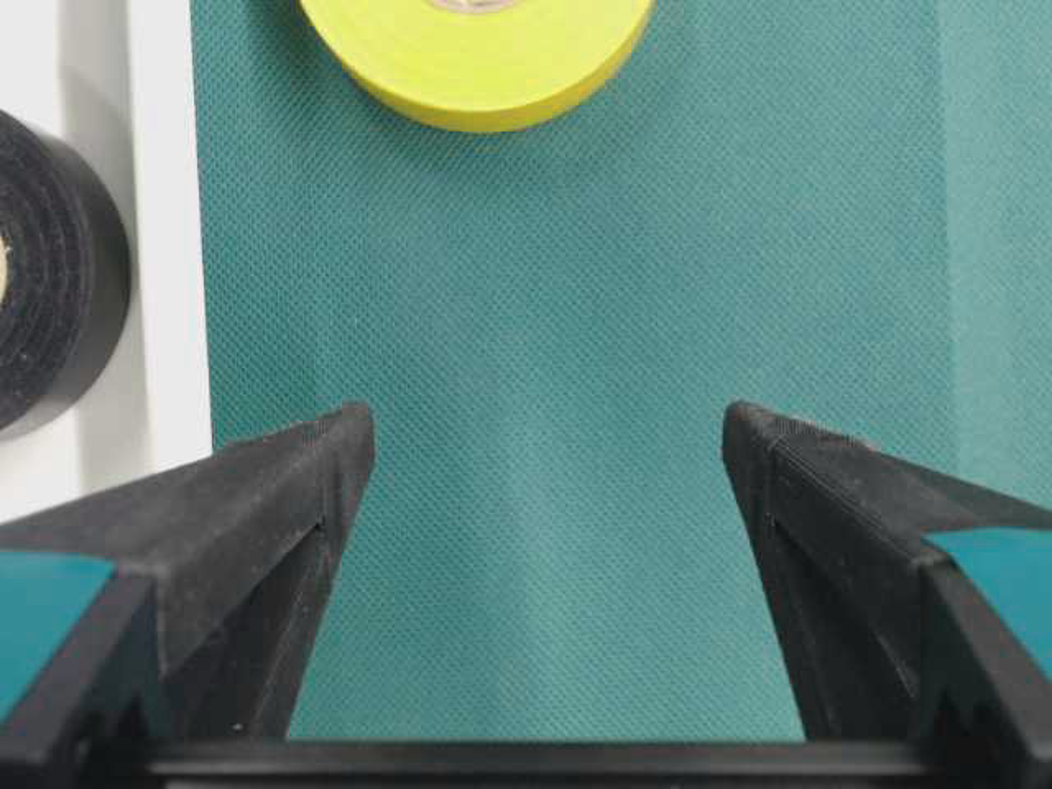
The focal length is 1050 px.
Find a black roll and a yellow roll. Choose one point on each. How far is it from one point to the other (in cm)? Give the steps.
Black roll: at (51, 281), depth ≈ 19.4 cm
Yellow roll: at (477, 58), depth ≈ 19.9 cm
Difference across the image ≈ 9.0 cm
Depth difference = 19.9 - 19.4 = 0.5 cm
Total distance = √(difference across the image² + depth difference²) = √(9.0² + 0.5²) = 9.0 cm
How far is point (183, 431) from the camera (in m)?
0.176
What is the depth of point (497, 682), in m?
0.217
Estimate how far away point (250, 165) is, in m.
0.218
